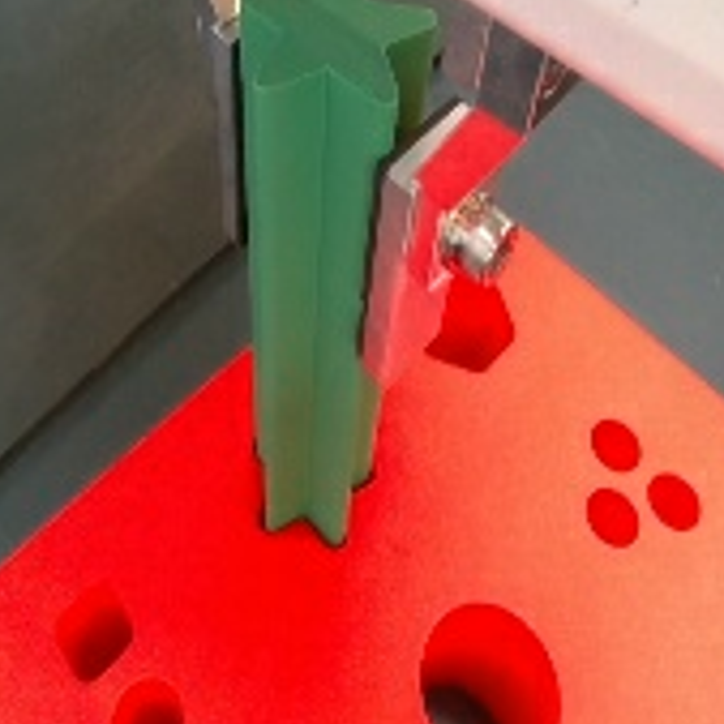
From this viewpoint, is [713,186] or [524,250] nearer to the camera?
[524,250]

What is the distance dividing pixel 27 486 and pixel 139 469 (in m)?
0.081

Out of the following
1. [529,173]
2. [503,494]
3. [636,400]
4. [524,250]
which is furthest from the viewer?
[529,173]

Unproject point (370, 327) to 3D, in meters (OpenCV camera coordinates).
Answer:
(0.001, -0.005, 0.134)

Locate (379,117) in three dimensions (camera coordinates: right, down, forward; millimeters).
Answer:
(2, -29, 108)

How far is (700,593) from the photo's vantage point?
194mm

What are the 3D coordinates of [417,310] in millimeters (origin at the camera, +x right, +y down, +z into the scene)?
(10, -7, 128)

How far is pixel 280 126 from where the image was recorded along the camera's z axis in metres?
0.115

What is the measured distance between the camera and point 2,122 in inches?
9.77

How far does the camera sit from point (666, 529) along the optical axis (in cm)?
20.3

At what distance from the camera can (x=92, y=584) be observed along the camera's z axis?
7.00 inches

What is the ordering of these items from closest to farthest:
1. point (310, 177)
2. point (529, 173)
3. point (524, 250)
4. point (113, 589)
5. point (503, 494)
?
point (310, 177)
point (113, 589)
point (503, 494)
point (524, 250)
point (529, 173)

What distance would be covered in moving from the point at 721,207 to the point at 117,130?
0.291 metres

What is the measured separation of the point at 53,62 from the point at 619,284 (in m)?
0.256

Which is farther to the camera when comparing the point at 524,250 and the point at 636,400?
the point at 524,250

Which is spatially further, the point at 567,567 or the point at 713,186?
the point at 713,186

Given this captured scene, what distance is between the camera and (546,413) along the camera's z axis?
220 millimetres

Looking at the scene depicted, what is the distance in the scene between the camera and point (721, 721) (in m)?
0.177

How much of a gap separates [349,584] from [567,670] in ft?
0.194

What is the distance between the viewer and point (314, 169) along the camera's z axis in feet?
0.401

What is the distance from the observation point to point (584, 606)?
18.9 centimetres

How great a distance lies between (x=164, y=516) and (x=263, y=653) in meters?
0.043
